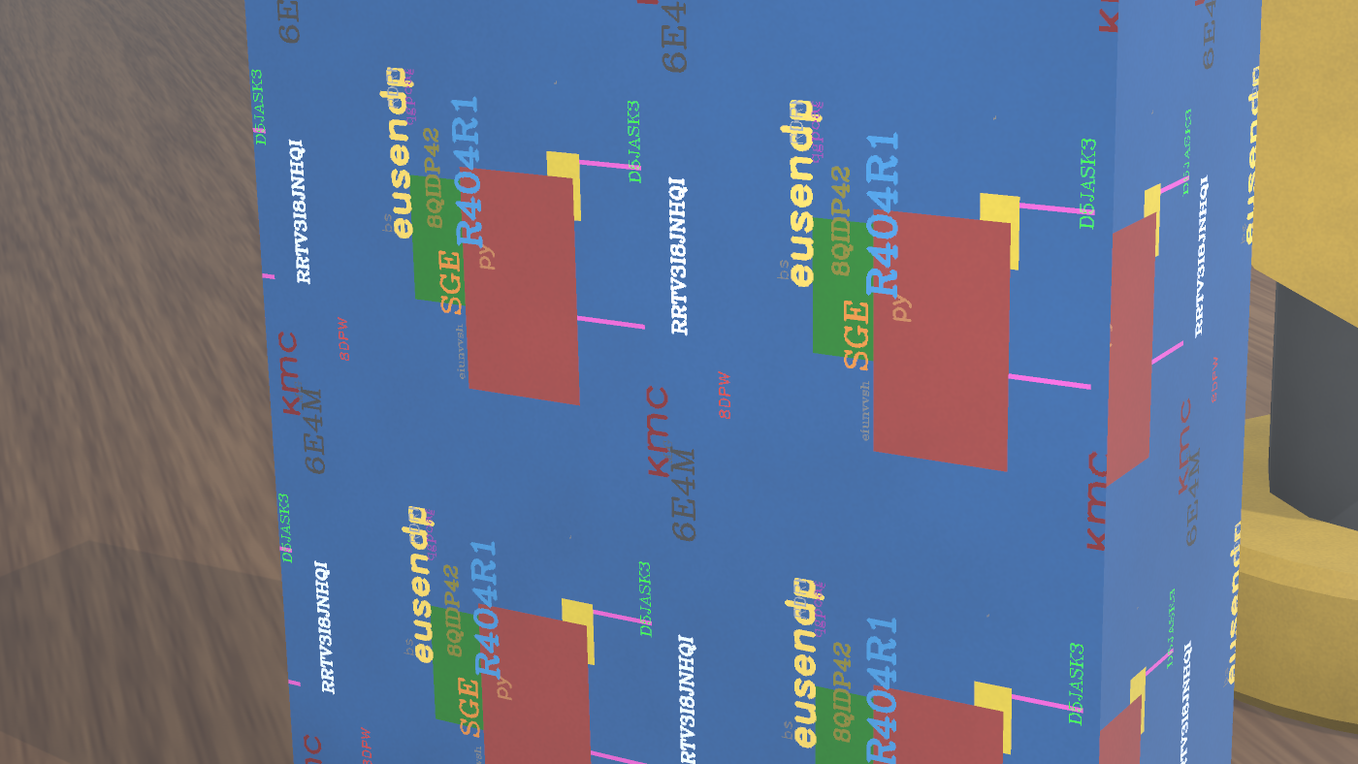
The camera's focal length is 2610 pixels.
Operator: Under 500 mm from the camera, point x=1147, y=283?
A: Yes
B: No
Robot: A: Yes
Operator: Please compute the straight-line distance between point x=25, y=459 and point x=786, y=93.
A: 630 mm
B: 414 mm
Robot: B: 414 mm
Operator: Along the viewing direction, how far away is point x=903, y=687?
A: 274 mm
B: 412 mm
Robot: B: 412 mm
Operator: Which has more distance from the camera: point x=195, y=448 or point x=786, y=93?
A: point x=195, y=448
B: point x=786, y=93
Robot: A: point x=195, y=448
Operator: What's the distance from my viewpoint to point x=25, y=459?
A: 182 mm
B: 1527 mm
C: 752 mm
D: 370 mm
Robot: C: 752 mm
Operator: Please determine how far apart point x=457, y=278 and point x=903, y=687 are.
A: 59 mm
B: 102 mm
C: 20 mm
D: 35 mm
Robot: B: 102 mm
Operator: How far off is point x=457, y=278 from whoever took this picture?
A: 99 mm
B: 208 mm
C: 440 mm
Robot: C: 440 mm
